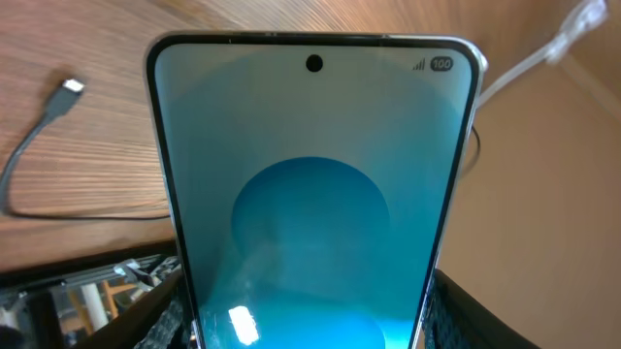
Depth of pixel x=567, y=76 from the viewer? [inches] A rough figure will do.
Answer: It's roughly 29 inches from the lens.
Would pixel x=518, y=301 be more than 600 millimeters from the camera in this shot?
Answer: yes
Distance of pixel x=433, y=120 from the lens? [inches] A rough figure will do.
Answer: 3 inches or so.
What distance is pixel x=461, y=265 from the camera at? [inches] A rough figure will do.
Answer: Around 33 inches.
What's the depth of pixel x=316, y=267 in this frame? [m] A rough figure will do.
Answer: The camera is 0.09 meters from pixel x=316, y=267.
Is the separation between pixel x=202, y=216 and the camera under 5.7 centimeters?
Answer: no
